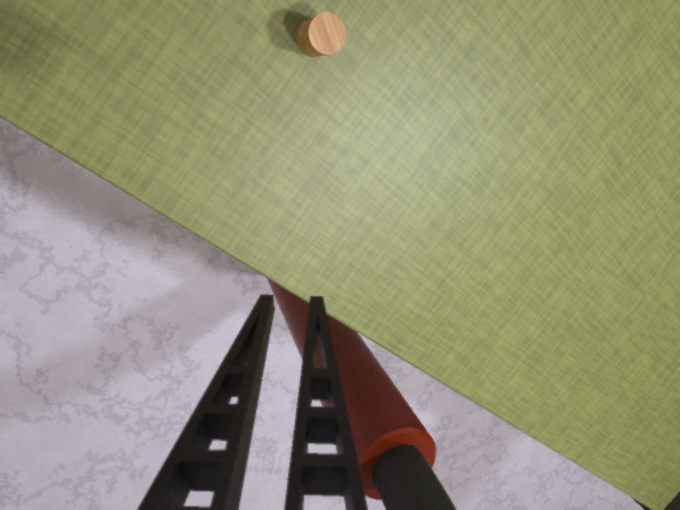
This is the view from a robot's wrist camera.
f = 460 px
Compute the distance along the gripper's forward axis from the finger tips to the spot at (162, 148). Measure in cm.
22.0 centimeters
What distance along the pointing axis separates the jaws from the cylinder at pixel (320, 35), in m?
0.241 meters
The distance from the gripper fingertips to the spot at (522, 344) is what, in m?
0.444 meters
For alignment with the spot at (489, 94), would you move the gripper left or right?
right
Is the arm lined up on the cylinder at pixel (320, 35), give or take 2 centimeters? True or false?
true
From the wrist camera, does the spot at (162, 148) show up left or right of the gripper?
left
